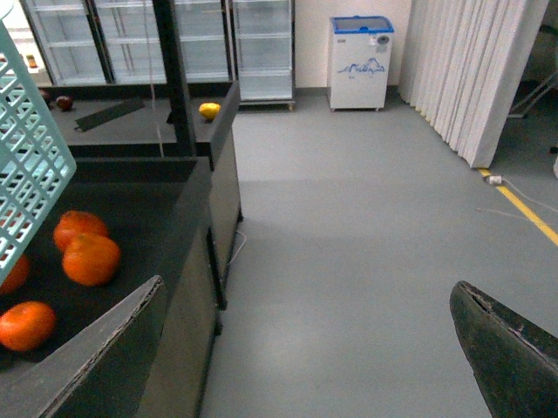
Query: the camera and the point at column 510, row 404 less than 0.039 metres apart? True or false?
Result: false
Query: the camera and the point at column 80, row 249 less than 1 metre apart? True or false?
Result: true
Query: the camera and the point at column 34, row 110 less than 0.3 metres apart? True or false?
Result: false
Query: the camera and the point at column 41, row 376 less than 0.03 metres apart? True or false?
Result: false
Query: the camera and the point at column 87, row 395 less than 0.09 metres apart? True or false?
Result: true
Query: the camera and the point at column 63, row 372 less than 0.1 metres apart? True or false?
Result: true
